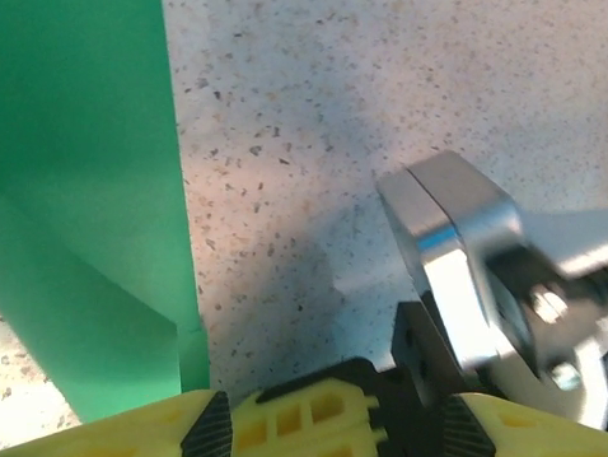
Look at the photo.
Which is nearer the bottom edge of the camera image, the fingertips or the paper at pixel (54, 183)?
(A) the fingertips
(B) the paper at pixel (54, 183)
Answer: (A) the fingertips
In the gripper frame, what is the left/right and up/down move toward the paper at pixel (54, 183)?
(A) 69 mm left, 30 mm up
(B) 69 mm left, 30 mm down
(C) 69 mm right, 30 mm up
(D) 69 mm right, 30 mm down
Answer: (A) 69 mm left, 30 mm up
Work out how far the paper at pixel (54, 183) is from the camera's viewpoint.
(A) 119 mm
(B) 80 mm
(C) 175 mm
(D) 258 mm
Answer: (A) 119 mm
